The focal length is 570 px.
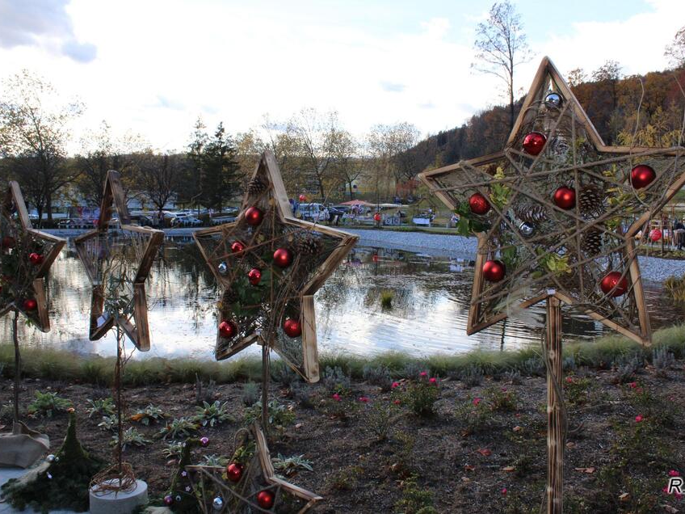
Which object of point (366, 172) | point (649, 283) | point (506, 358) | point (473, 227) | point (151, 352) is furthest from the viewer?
point (366, 172)

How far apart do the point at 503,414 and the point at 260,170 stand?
153 inches

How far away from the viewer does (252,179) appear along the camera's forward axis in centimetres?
375

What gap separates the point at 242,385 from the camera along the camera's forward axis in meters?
7.68

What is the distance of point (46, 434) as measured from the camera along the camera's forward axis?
19.7ft

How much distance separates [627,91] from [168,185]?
4878 centimetres

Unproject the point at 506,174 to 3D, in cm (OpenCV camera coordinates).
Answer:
(90, -45, 313)

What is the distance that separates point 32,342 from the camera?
11.2 metres

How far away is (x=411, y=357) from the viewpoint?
8626 mm

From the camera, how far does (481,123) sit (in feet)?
254

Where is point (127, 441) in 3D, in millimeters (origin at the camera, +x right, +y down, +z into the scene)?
(-2141, 1837, 5724)

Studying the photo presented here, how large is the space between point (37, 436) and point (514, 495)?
454cm

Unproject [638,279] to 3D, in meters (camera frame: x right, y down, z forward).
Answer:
(1.43, 0.11, 2.74)

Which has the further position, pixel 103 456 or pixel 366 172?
pixel 366 172

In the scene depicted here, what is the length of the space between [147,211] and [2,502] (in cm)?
5597

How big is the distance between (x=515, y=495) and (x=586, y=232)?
2335 millimetres

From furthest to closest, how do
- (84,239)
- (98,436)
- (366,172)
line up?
1. (366,172)
2. (98,436)
3. (84,239)

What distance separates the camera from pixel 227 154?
2129 inches

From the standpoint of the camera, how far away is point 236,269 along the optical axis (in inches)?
149

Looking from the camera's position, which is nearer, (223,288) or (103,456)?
(223,288)

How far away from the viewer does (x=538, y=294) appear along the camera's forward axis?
3.01 m

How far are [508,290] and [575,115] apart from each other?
0.95 meters

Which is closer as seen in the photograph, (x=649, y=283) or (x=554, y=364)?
(x=554, y=364)
